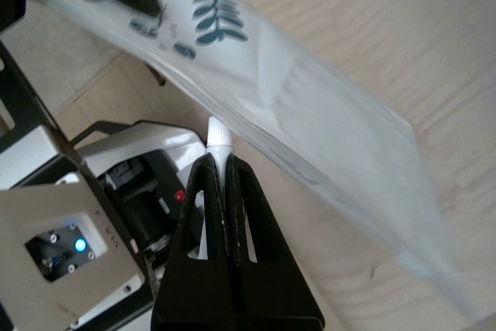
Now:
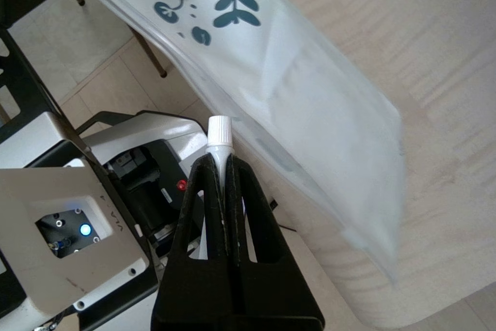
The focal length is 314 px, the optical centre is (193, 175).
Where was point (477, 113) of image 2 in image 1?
[477, 139]
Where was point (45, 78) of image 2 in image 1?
[43, 86]
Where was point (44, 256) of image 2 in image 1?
[33, 282]
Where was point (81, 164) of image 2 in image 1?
[76, 179]
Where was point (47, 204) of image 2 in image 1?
[39, 224]
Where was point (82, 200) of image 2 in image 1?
[76, 217]
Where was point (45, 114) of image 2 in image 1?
[40, 127]
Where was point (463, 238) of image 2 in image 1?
[464, 267]
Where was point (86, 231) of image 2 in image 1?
[81, 247]
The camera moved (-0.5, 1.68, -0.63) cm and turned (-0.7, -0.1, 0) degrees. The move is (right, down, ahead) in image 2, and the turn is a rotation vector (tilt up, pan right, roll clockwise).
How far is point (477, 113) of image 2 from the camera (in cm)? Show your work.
Match in image 1: (477, 139)
Lens distortion: small
Without the rotation = (477, 139) rotated by (0.7, 0.1, 0) degrees = (478, 135)
Parallax in y = 135 − 113 = 22 px
Pixels from centre = 135 − 175 = -40 px
Depth = (focal length × move down − pixels from centre × move ahead) ÷ parallax = (314 × 1.68 − (-40) × (-0.63)) ÷ 22 = (527.52 − 25.2) ÷ 22 = 502.32 ÷ 22 = 22.8 cm
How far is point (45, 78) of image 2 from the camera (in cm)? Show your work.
Match in image 1: (43, 86)
Lens distortion: small
Without the rotation = (43, 86) rotated by (0.7, 0.1, 0) degrees = (43, 82)
Parallax in y = 82 − 78 = 4 px, too small to triangulate
Depth by eye ≈ 128.1 cm
